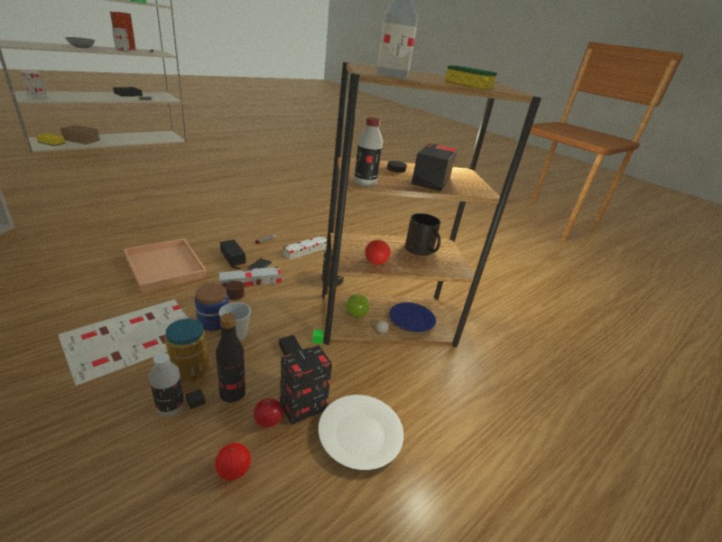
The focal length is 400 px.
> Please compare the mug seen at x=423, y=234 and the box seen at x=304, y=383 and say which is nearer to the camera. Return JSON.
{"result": "box"}
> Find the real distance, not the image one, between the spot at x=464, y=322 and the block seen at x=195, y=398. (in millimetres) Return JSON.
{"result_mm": 732}
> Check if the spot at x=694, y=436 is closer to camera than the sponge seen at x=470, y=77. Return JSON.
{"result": false}
